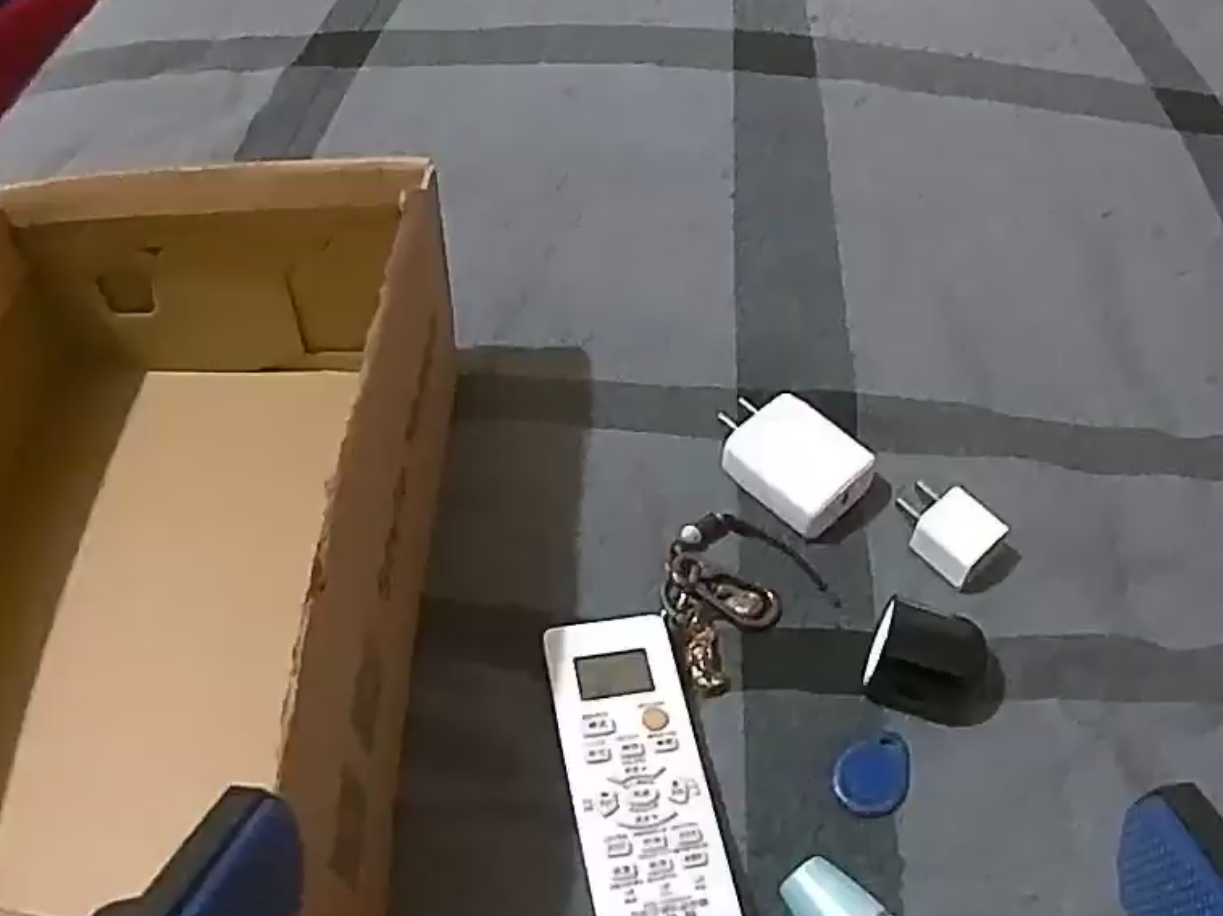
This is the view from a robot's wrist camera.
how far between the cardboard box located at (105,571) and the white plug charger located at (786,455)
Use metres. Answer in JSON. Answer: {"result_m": 0.294}
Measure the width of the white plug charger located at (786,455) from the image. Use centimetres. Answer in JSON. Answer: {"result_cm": 5.5}
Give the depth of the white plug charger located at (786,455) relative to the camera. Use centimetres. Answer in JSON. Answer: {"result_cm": 40.2}
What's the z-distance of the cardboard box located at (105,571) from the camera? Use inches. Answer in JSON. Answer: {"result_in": 14.3}
